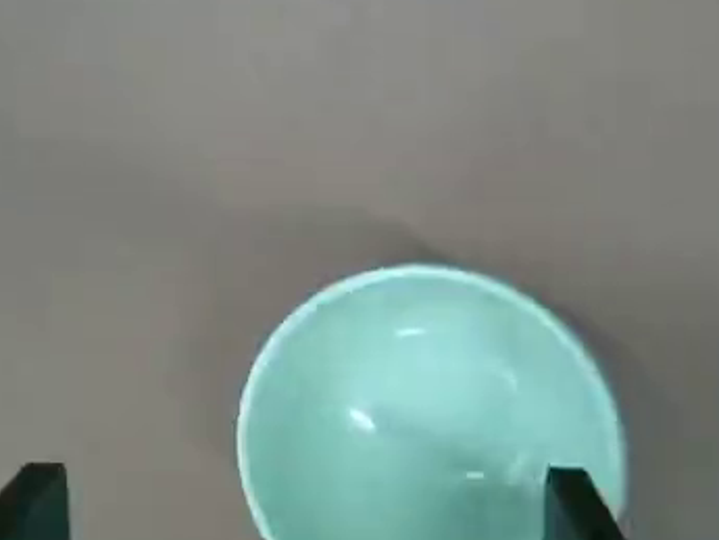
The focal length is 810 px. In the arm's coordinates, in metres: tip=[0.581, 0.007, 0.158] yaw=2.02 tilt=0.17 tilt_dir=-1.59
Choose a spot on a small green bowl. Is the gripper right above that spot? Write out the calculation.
Small green bowl: at (413, 403)
Going straight down, the gripper lands at: (398, 331)
Error right in the picture ~ 0.005 m
Error up in the picture ~ -0.028 m
Picture right, in the arm's axes = (cos(yaw), sin(yaw)) = (cos(2.02), sin(2.02)) = (-0.434, 0.901)
Picture up, in the arm's axes = (-sin(yaw), cos(yaw)) = (-0.901, -0.434)
Move = error right * picture right + error up * picture up = 0.005 * (-0.434, 0.901) + (-0.028) * (-0.901, -0.434) = (0.023, 0.017) m
Goal = tip + move = (0.581, 0.007) + (0.023, 0.017) = (0.604, 0.024) m
Length of the move = sqrt(0.023**2 + 0.017**2) = 0.029 m
Lined up (within 0.02 m)? 0.029 >= 0.02, so no
